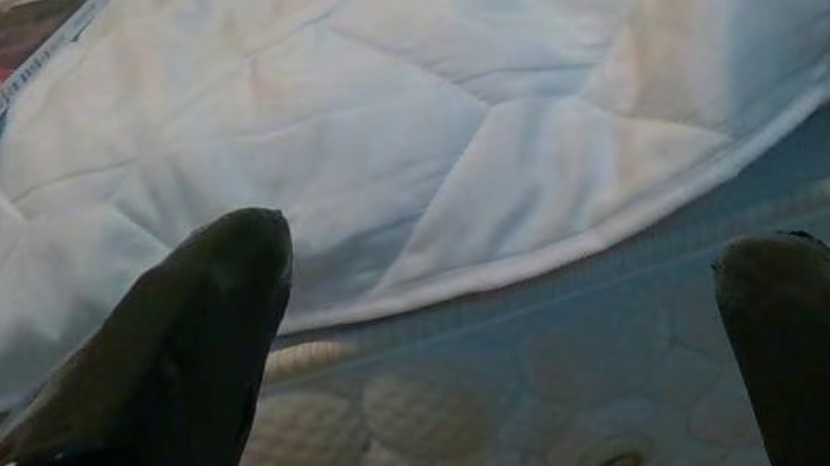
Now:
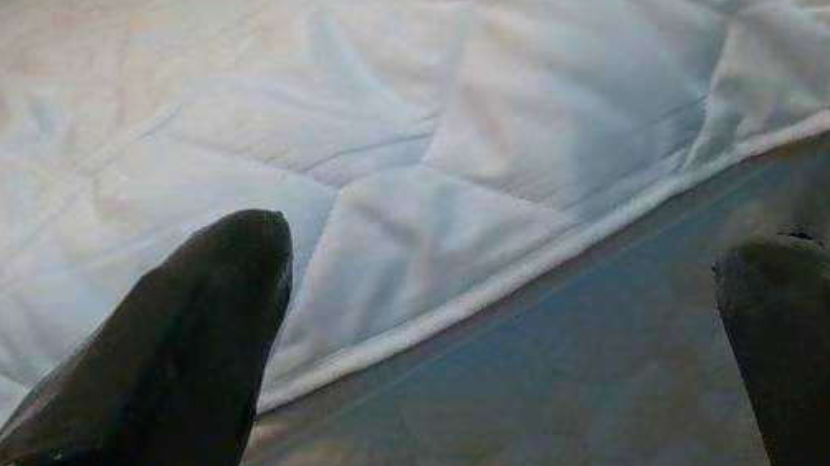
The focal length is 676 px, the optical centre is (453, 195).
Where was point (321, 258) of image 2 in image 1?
[462, 170]
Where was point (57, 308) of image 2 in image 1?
[205, 174]
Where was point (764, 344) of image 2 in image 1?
on the gripper
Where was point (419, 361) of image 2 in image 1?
[544, 296]
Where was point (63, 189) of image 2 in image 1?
[220, 65]
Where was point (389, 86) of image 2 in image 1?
[561, 10]
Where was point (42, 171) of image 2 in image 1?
[199, 46]
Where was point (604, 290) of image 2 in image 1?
hidden
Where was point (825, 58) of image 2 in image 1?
out of view
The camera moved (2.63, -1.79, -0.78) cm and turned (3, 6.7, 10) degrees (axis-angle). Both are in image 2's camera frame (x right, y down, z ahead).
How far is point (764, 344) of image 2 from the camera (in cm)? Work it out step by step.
In image 1: it moves with the camera, so can't triangulate
Depth by eye ≈ 8.7 cm
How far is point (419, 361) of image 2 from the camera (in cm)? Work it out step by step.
In image 1: (544, 296)
Lens distortion: small
Without the rotation = (544, 296) rotated by (-3, -6.7, -10) degrees = (484, 321)
Parallax in x = 484 - 419 = 65 px
Pixels from centre = 484 - 453 = 31 px
Depth = (focal length * move right - pixels from centre * move ahead) / parallax = (676 * 2.63 - 31 * (-0.78)) / 65 = (1777.88 - (-24.18)) / 65 = 1802.06 / 65 = 27.7 cm
